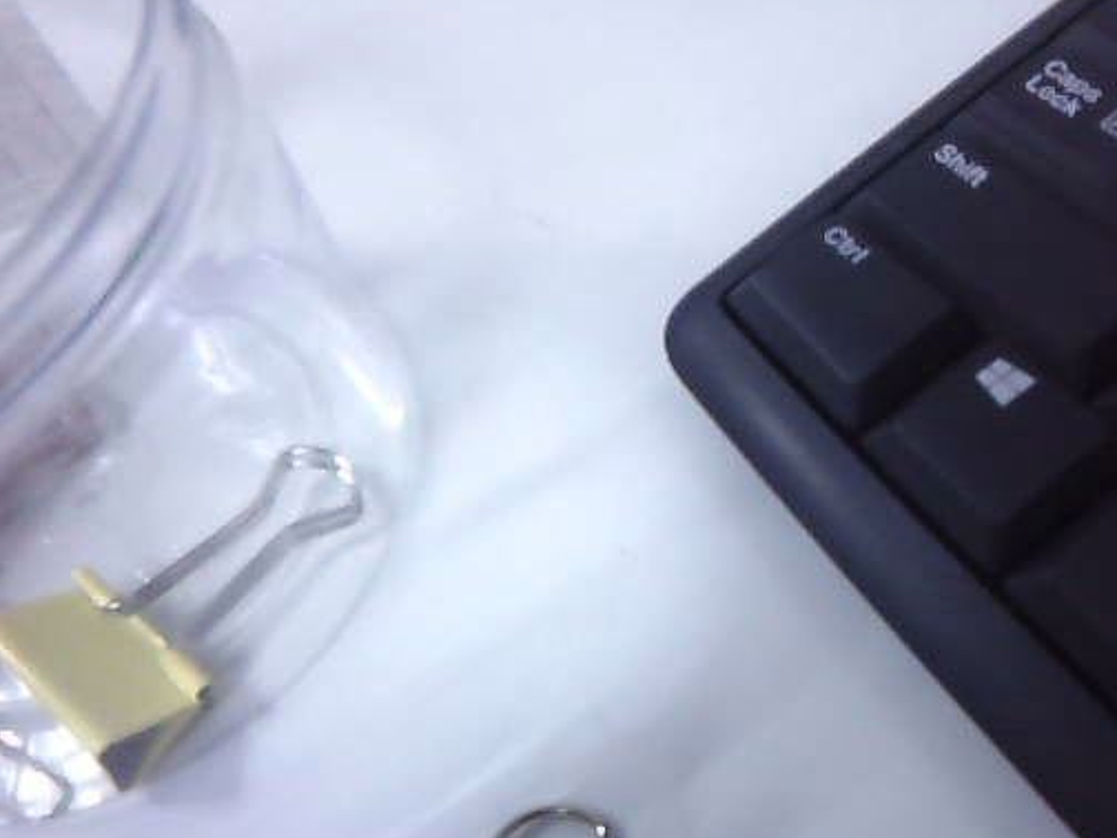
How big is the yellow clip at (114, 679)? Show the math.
Real size ~ 2.7 cm
Endpoints: (40, 600), (171, 739)
Size in pixels = sqrt((171 - 40)**2 + (739 - 600)**2) = 191 px
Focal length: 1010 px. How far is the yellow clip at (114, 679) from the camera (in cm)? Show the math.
Depth = focal length * real size / size in pixels = 1010 * 2.7 / 191 = 14.3 cm
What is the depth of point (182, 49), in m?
0.10
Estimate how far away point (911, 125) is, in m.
0.14
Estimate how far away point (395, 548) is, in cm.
14.4
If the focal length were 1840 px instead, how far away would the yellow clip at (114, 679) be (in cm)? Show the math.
Depth = focal length * real size / size in pixels = 1840 * 2.7 / 191 = 26.0 cm
